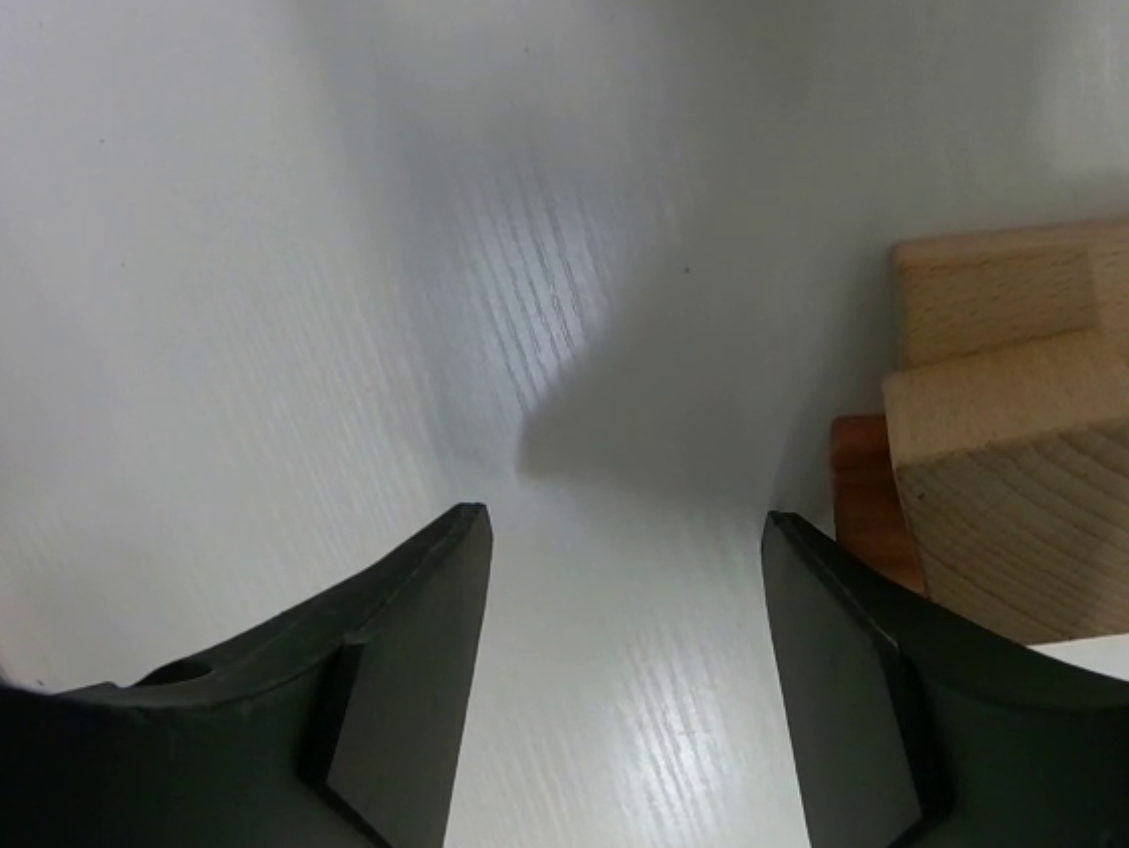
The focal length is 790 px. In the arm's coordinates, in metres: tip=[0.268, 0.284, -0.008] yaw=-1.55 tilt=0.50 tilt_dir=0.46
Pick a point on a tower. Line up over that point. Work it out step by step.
Tower: at (1041, 479)
Going straight down, the gripper lands at: (630, 507)
Offset right in the picture ≈ 0.061 m
Offset up in the picture ≈ 0.035 m
Picture right, in the arm's axes = (cos(yaw), sin(yaw)) = (cos(-1.55), sin(-1.55)) = (0.021, -1.000)
Picture up, in the arm's axes = (-sin(yaw), cos(yaw)) = (1.000, 0.021)
Move = offset right · picture right + offset up · picture up = 0.061 · (0.021, -1.000) + 0.035 · (1.000, 0.021) = (0.036, -0.060) m
New position = tip + move = (0.268, 0.284) + (0.036, -0.060) = (0.304, 0.224) m
Distance to move = √(0.036² + (-0.060)²) = 0.070 m
Lined up before moving (within 0.02 m)? 0.070 ≥ 0.02, so no
